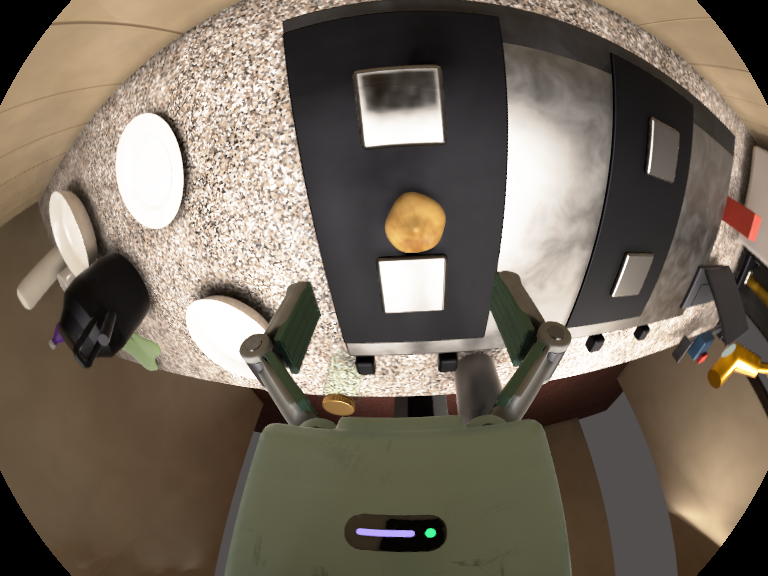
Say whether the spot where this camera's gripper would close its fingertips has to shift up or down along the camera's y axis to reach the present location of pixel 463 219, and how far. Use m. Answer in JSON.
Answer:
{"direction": "up", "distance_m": 0.084}

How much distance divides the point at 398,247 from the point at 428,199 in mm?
62

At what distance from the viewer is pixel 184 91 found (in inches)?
8.72

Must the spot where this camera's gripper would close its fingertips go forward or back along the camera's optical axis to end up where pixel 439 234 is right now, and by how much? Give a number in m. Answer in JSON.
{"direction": "forward", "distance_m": 0.135}

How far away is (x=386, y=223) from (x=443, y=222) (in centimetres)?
6.2

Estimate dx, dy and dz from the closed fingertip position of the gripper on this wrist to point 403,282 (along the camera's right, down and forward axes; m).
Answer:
(0.015, -0.010, 0.191)

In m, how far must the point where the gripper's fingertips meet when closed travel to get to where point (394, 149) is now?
0.186

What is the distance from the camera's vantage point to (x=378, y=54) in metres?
0.183

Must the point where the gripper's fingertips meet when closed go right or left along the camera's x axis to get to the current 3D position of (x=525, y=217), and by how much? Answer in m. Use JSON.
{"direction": "right", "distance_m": 0.170}

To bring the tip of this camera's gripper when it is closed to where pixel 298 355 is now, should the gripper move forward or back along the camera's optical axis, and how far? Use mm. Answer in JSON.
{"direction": "back", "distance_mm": 22}

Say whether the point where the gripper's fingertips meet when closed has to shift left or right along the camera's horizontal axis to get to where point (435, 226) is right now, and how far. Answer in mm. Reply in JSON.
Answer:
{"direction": "right", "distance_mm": 44}

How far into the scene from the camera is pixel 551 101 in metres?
0.195

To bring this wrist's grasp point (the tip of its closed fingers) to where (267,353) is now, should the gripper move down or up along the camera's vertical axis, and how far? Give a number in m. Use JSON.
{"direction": "down", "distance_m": 0.023}

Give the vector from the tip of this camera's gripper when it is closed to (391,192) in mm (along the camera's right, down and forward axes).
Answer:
(-2, -110, 138)

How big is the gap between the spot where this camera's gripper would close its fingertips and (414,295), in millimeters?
204

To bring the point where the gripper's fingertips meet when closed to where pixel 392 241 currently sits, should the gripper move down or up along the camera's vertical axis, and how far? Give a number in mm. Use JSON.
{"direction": "up", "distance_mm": 54}

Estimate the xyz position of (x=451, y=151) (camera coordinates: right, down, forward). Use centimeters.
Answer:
(7.2, -14.7, 24.2)

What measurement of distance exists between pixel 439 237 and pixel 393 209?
0.194 feet

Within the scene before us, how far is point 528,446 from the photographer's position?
4.2 cm

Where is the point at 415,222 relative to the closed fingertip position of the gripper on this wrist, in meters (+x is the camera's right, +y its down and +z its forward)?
(0.021, -0.069, 0.115)
